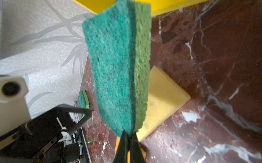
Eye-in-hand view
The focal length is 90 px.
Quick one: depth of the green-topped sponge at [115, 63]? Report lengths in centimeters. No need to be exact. About 7 cm.
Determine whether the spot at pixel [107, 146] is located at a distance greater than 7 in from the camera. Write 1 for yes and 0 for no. 1
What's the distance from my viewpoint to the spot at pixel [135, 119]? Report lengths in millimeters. Its depth is about 75 mm.
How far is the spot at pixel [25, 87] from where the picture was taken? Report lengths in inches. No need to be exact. Roughly 6 in.
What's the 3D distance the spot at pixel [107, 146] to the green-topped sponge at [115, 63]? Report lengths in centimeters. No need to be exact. Around 28 cm.
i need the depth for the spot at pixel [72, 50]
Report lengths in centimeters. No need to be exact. Roughly 54 cm from the viewpoint.
